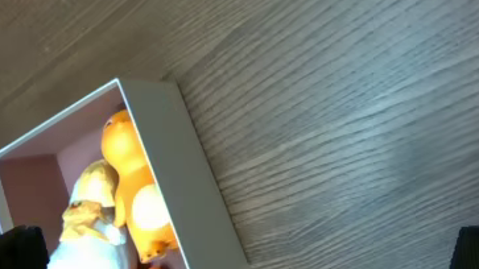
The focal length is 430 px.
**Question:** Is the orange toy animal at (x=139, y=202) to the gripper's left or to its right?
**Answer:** Pretty sure it's left.

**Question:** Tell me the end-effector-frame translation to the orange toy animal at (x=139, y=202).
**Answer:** Move 0.091 m to the left, 0.168 m down and 0.226 m forward.

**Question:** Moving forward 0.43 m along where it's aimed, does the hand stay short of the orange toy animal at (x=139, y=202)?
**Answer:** No.

